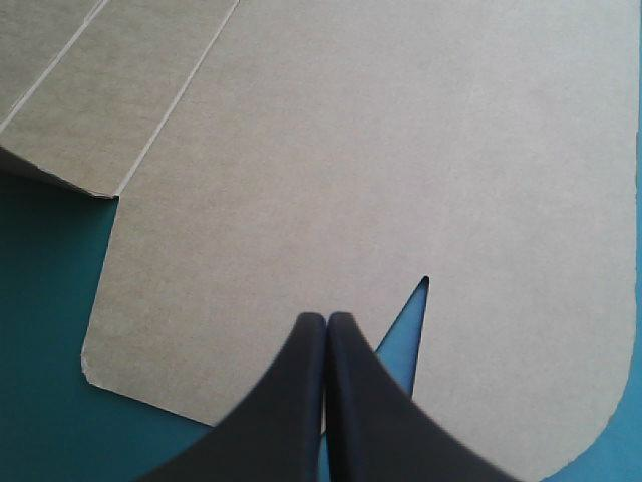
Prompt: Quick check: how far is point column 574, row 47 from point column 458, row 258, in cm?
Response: Close to 16.5 centimeters.

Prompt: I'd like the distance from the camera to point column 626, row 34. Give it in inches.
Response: It's 11.9 inches away.

